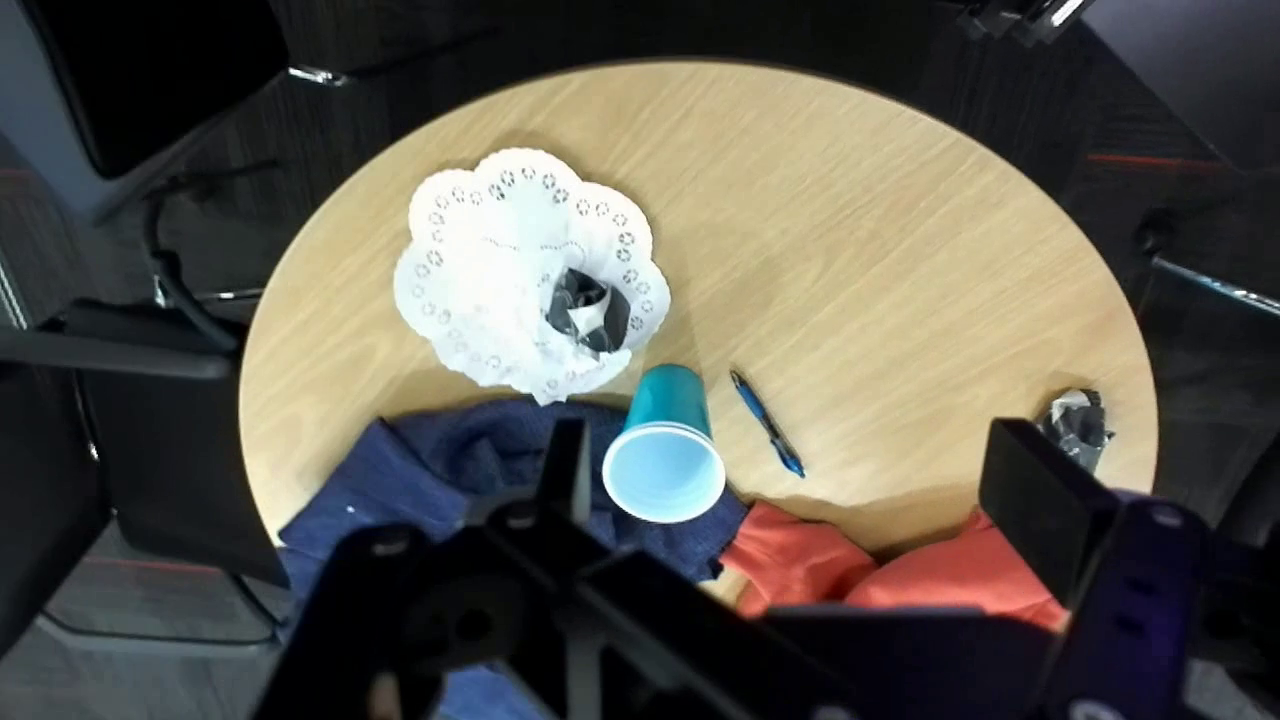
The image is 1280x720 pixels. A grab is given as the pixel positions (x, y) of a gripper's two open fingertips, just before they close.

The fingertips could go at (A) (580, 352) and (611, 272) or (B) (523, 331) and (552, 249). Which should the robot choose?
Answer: A

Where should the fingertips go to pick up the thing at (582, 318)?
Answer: [[580, 353], [615, 274]]

